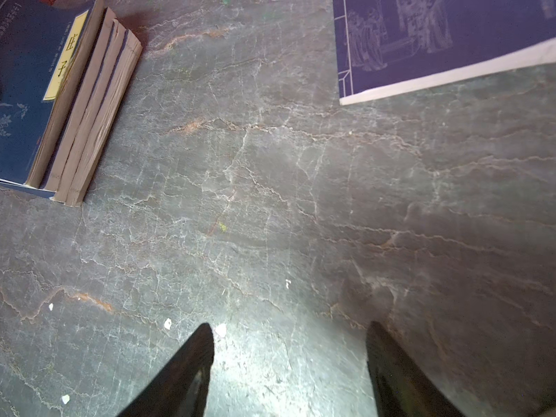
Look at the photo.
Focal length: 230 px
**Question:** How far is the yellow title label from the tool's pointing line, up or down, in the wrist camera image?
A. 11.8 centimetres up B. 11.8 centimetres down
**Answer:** A

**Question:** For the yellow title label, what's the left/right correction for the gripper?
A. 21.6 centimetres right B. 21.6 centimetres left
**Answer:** B

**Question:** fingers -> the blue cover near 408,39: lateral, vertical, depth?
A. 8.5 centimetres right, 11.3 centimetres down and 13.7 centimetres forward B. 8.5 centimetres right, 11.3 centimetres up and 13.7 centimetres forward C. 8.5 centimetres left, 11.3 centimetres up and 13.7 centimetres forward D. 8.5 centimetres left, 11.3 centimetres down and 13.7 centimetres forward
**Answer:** B

